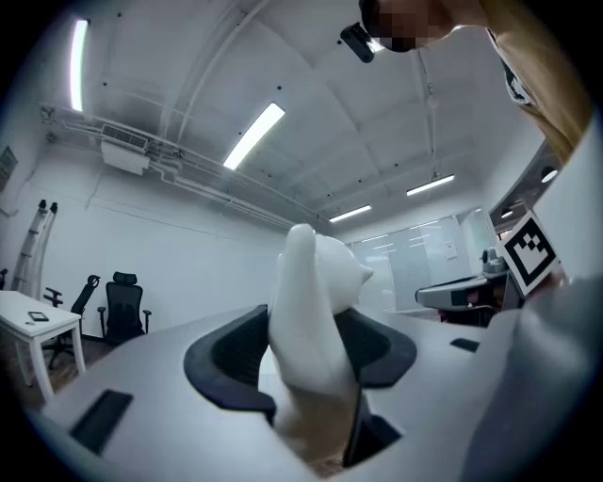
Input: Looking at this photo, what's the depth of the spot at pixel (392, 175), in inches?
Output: 130.1 inches.
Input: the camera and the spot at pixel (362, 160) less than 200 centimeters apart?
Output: No.
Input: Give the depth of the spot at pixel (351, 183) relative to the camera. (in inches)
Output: 155.1 inches.
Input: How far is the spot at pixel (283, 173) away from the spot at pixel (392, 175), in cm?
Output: 297.5 centimeters.
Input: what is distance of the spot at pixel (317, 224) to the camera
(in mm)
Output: 5546 millimeters.
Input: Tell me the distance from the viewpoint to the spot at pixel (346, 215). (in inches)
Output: 151.7 inches.
